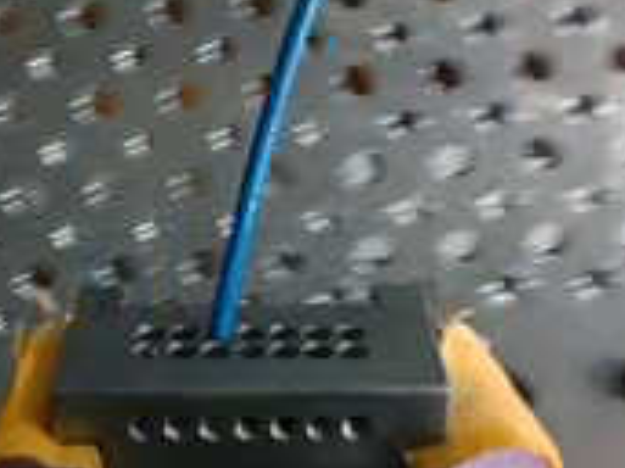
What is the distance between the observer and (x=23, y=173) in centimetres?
25.1

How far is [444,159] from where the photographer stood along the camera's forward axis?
0.253m

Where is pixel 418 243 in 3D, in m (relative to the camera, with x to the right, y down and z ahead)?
(0.024, 0.002, 0.255)

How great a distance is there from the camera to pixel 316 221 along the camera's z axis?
25.4cm

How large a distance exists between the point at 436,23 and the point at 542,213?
4.9 cm

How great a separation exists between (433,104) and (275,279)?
54mm

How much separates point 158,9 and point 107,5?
1.2 cm

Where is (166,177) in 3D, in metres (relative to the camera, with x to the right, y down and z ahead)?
(-0.034, -0.013, 0.252)

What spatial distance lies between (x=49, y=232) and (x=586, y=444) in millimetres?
134

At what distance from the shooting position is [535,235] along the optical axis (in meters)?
0.255

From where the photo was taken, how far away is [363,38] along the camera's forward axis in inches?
9.79

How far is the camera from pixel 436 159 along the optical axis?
253mm

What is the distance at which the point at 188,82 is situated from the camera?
24.9cm

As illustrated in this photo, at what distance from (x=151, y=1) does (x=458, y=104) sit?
7.3cm

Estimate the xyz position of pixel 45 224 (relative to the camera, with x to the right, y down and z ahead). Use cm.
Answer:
(-6.2, -0.2, 25.3)

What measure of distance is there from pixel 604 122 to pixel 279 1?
7.8cm

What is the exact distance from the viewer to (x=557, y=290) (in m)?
0.257

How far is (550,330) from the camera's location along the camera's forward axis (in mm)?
259
